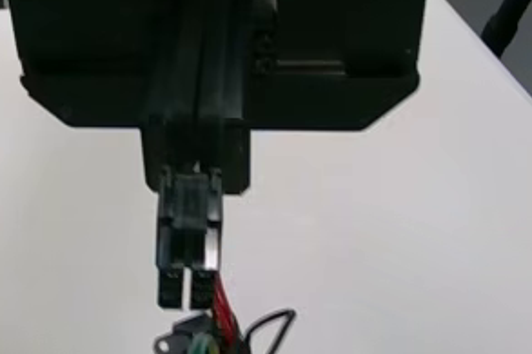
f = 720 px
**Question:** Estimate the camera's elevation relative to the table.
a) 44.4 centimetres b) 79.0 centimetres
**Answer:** a)

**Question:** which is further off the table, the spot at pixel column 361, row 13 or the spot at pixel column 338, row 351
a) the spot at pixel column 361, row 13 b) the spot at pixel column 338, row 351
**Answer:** a)

